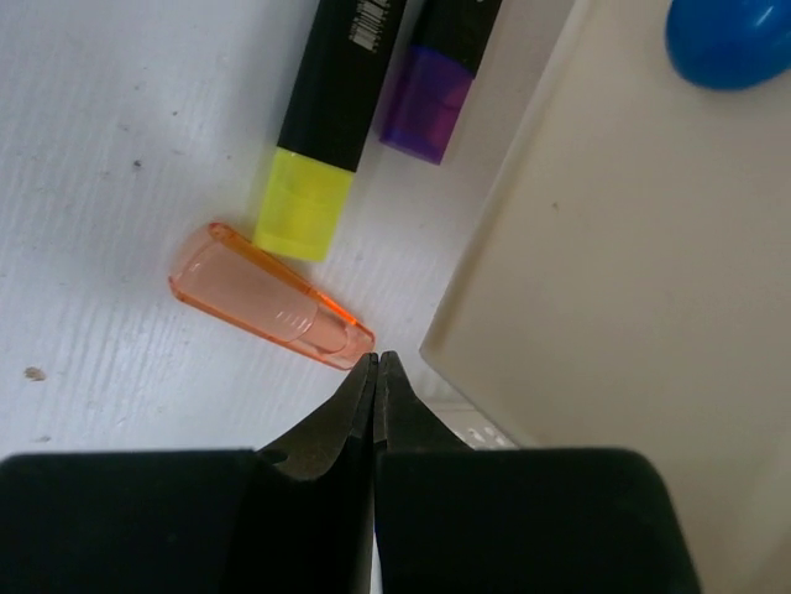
Operator: Which half of the picture would contain the translucent orange cap at (272, 297), right or left, after a flip that keeps the top and bottom edges where they are?
Robot: right
Operator: If the black purple-capped highlighter at (439, 74) and the black yellow-capped highlighter at (315, 136) swapped places, would the black purple-capped highlighter at (439, 74) end up farther right in the picture?
Robot: no
Operator: Which horizontal direction in the image must a gripper holding the black purple-capped highlighter at (439, 74) go to deliver it to the translucent orange cap at (272, 297), right or left?
Robot: left
